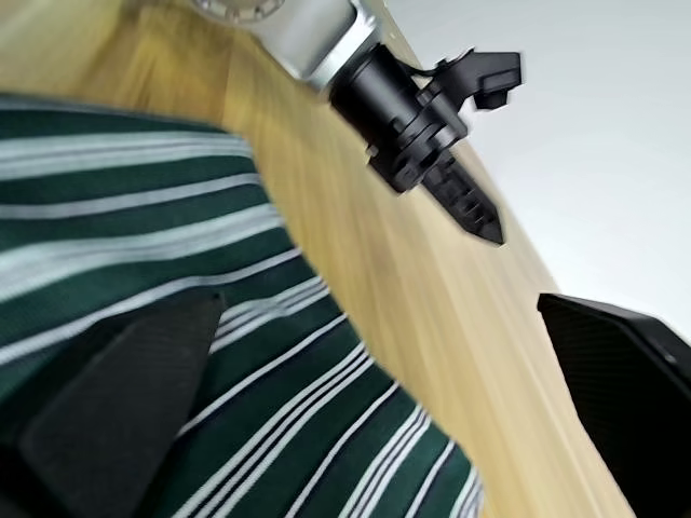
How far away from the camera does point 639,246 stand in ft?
1.93

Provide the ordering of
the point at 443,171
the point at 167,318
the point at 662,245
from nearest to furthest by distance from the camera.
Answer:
the point at 167,318 → the point at 443,171 → the point at 662,245

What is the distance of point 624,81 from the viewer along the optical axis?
604mm

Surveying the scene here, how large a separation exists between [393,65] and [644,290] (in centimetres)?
64.0

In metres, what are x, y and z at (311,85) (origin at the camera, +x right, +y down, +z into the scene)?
(-0.024, -0.115, 0.198)

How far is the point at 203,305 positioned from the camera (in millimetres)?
90

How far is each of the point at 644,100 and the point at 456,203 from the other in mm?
639

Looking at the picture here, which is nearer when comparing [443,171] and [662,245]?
[443,171]

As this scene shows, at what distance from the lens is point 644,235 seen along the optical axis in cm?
58.5

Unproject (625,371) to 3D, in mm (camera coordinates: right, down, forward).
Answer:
(53, 19, 64)

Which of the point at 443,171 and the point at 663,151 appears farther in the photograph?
the point at 663,151

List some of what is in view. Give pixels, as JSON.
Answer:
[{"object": "striped fabric", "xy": [246, 386]}]

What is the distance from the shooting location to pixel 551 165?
0.67 metres

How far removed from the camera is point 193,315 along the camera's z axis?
8.5 cm

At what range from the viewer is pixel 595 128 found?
0.63 meters

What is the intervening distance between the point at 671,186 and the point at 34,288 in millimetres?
811

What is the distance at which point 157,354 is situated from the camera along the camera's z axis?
0.231 ft

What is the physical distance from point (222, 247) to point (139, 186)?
0.129 ft
